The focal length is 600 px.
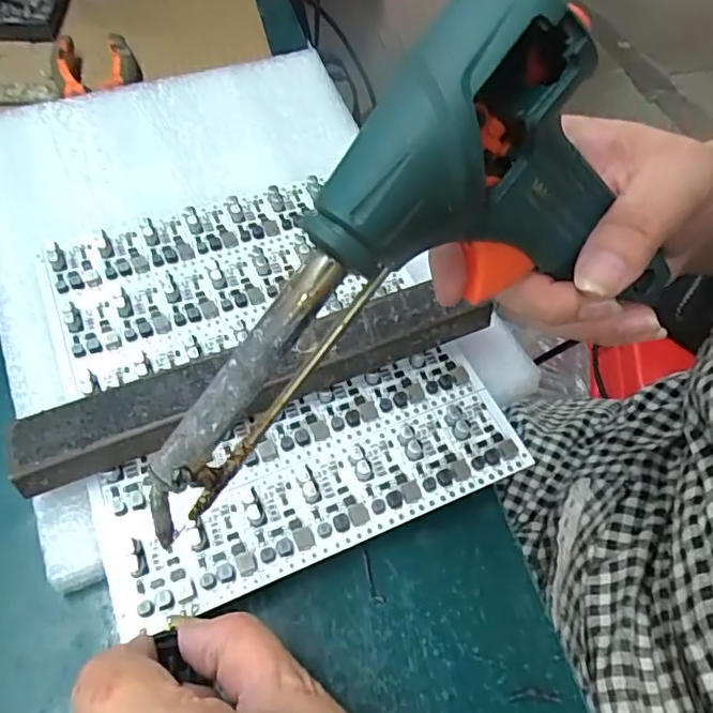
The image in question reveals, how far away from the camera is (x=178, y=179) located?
354mm

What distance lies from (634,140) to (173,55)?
418 millimetres

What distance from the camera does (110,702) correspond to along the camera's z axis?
0.151 metres

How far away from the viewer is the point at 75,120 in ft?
1.131

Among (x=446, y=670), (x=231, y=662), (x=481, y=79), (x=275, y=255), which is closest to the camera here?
(x=481, y=79)

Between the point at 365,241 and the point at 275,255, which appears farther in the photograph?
the point at 275,255

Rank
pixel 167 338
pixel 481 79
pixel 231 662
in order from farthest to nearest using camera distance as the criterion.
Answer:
pixel 167 338 → pixel 231 662 → pixel 481 79

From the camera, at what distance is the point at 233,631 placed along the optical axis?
0.637ft

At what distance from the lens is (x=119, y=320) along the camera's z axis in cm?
28.6

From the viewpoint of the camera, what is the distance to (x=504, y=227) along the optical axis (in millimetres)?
189

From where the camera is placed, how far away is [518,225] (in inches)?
7.48

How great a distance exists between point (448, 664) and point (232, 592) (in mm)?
86

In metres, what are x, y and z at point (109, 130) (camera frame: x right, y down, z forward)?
(-0.143, -0.131, 0.350)

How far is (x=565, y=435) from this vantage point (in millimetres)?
420

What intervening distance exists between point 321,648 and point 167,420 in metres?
0.105

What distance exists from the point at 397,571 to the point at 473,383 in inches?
3.54

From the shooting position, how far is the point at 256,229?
323mm

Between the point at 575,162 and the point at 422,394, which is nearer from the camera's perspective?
the point at 575,162

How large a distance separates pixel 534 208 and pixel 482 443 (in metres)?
0.113

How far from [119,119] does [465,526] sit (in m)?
0.295

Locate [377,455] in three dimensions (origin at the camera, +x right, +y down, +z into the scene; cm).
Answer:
(0.9, 4.2, 25.8)

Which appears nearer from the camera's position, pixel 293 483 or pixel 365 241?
pixel 365 241

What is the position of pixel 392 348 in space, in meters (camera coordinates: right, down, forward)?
(0.016, -0.004, 0.265)
